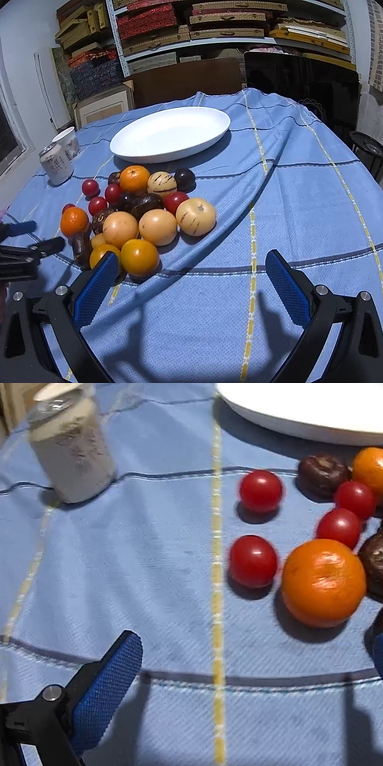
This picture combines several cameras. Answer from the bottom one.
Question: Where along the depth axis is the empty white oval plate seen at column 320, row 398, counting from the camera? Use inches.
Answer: 10.9 in.

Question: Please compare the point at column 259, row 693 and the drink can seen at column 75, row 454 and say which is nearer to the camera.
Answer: The point at column 259, row 693.

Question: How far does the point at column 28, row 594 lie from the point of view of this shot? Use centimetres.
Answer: 19.5 cm.

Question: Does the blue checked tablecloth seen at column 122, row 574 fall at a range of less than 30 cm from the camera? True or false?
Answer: True.

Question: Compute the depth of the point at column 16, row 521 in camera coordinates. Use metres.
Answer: 0.246 m.

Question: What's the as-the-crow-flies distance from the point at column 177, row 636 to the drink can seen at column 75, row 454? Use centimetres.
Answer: 16.1 cm.

